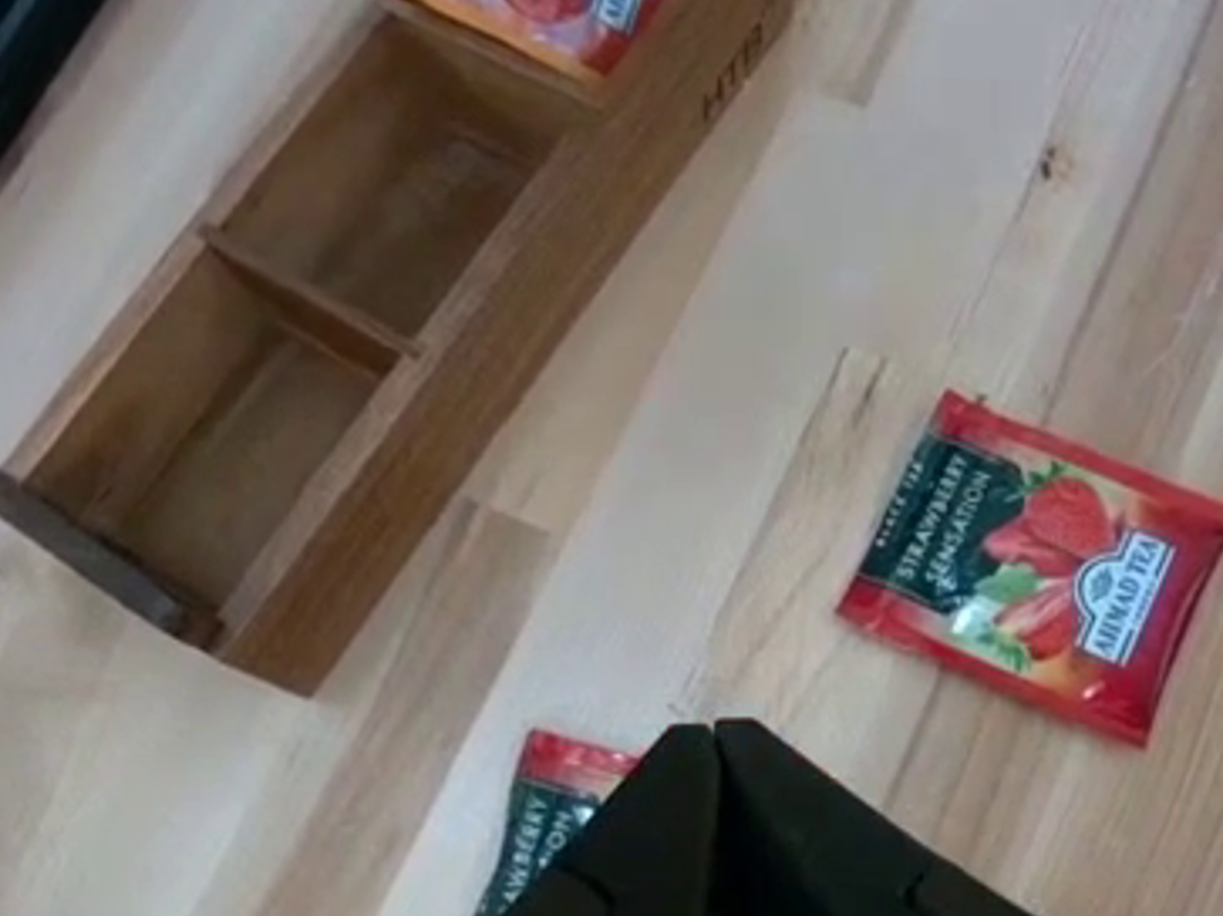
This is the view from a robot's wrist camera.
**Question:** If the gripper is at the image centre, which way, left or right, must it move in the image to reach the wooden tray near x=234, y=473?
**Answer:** left

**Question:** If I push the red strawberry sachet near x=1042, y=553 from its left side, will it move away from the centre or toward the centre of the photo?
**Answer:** away from the centre

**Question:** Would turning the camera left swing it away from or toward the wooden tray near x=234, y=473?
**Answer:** toward

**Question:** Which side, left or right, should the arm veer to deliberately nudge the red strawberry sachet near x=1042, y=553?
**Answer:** right

